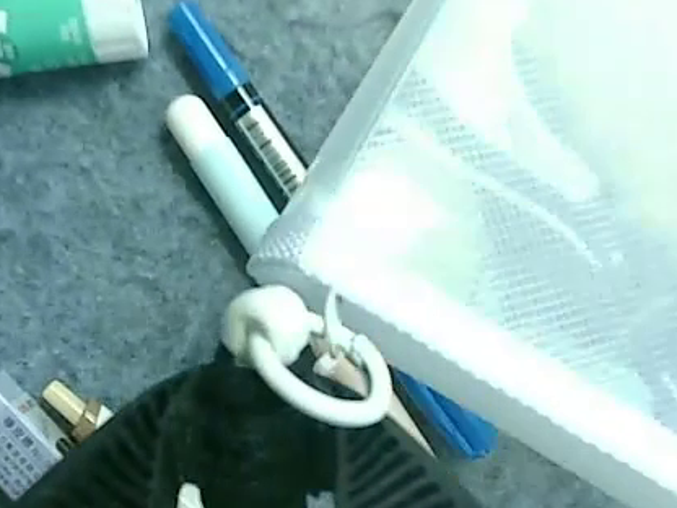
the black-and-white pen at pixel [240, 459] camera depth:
11.0 centimeters
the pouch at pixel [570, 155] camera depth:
20.7 centimeters
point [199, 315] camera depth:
19.3 centimeters
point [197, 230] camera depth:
19.3 centimeters
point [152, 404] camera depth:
11.1 centimeters
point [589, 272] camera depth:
20.8 centimeters
